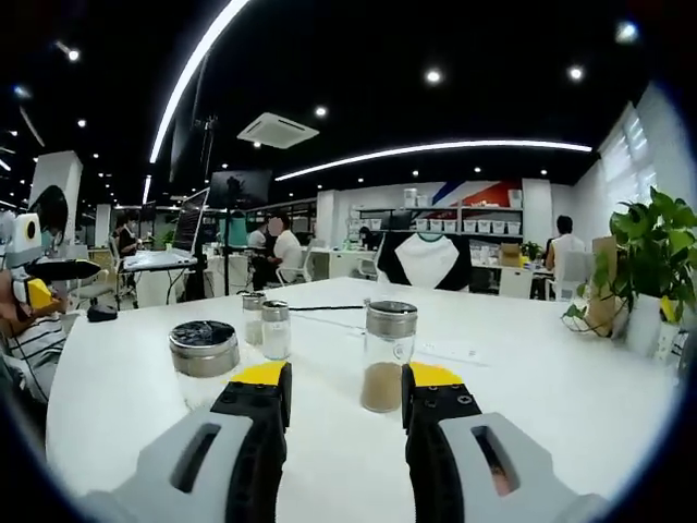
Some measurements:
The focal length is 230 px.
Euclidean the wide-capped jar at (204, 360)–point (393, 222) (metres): 3.763
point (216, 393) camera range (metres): 0.115
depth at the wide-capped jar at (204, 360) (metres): 0.113
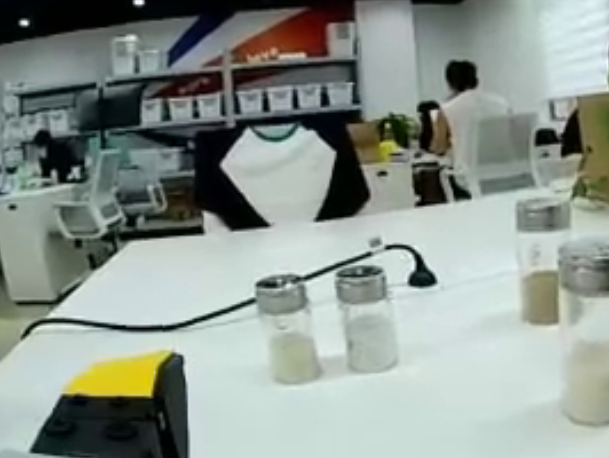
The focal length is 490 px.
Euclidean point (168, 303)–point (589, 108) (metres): 0.950
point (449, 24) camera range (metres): 5.111
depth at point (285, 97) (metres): 4.999
